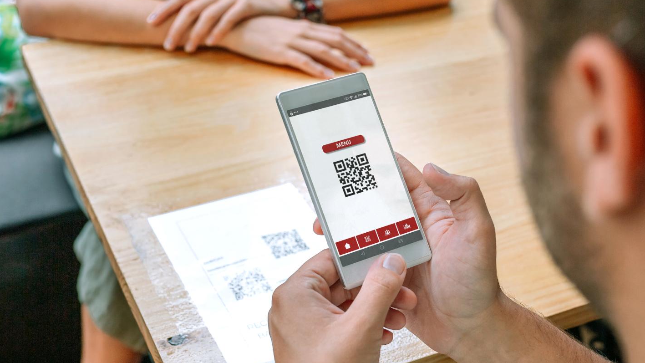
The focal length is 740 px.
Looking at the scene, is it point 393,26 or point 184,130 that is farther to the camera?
point 393,26

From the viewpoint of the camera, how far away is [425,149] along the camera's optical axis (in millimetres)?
1054

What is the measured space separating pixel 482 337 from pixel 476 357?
0.9 inches

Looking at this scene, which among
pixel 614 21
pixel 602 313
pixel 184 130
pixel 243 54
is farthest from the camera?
pixel 243 54

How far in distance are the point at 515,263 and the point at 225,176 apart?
40 cm

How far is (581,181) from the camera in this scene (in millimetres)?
434

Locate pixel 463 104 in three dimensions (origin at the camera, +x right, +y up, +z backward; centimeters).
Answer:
(22, 12, -117)

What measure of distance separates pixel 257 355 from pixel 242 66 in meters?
0.66

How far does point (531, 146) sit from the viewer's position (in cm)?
47

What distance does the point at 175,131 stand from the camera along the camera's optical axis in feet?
3.58

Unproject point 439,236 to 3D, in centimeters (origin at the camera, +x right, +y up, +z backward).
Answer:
(12, -6, -78)

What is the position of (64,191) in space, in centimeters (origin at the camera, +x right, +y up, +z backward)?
(-51, -2, -148)

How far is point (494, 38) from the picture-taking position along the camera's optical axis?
136 centimetres

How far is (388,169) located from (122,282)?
1.06 ft

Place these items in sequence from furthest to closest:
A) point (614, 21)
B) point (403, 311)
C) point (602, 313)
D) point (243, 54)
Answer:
point (243, 54) → point (403, 311) → point (602, 313) → point (614, 21)

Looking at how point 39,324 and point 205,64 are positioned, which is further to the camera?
point 39,324

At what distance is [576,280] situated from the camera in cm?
47

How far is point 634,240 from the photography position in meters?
0.41

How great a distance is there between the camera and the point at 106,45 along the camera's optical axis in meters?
1.33

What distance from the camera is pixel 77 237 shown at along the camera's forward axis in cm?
144

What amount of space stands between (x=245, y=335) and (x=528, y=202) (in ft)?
1.21

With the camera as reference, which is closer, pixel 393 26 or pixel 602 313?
pixel 602 313

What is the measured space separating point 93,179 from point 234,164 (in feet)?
0.60
